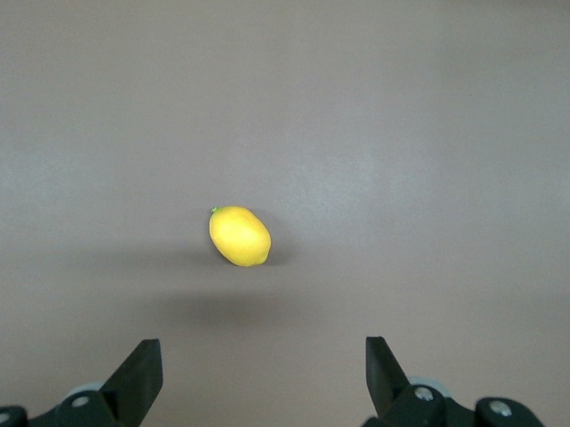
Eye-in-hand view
Please report the distance between the lens and the surface at (206, 296). (Unit: centimetres) Number only. 45.8
What depth does the camera see the surface at (259, 269) at? (Unit: centimetres) Number only. 45.9
How long would a straight line from the surface at (374, 57) to the surface at (259, 269) be? (Unit: centimetres) Number only. 32.1
Can you tell how far the surface at (506, 302) is from the camera? (Unit: centimetres) Number only. 46.1
